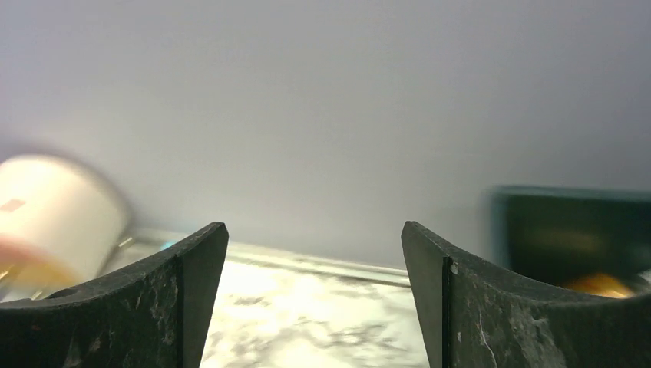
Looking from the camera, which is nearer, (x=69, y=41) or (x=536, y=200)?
(x=536, y=200)

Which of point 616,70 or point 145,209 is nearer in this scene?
point 616,70

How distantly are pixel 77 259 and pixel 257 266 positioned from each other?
12.45 inches

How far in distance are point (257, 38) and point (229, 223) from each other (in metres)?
0.409

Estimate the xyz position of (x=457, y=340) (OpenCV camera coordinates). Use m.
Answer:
(0.035, 0.042, 0.091)

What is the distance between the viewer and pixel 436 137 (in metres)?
0.397

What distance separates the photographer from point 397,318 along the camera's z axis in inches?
22.57

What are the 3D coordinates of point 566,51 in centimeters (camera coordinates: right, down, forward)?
(21.3, -12.1, 29.4)

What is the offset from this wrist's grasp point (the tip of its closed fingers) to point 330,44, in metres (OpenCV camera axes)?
(0.009, -0.163, 0.188)

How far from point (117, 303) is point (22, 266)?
0.656 m

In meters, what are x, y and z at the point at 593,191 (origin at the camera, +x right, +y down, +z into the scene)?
(0.231, 0.004, 0.287)

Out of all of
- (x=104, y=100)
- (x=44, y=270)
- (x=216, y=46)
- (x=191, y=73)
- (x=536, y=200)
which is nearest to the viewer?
(x=536, y=200)

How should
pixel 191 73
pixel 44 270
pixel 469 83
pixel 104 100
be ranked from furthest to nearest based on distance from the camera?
pixel 44 270 > pixel 104 100 > pixel 191 73 > pixel 469 83

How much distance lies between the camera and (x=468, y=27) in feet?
0.975

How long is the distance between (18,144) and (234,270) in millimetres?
473

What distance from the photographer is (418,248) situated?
126 millimetres

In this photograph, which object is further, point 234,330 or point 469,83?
point 234,330

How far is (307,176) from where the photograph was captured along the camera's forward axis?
0.504 m

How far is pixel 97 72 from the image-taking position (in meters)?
0.436

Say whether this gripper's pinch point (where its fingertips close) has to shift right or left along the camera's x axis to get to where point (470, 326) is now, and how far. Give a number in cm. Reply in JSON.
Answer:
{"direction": "right", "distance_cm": 4.2}

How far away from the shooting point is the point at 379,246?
1.972 feet

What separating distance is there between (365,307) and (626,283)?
372 mm

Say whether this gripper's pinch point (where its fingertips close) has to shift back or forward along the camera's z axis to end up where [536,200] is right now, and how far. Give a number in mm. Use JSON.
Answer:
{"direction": "forward", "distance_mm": 144}

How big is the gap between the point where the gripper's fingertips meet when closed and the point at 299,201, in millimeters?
408

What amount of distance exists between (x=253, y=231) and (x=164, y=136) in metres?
0.252

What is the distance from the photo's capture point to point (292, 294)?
2.059 feet

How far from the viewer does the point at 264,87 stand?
39.5 centimetres
